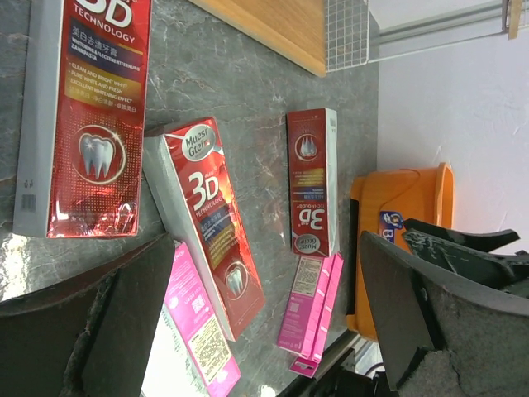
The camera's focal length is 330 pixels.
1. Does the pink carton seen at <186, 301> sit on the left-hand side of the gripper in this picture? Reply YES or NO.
YES
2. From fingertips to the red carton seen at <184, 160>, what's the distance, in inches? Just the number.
4.9
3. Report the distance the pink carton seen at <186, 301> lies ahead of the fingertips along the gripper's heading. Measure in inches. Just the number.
0.8
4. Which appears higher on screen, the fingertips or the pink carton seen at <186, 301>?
the fingertips
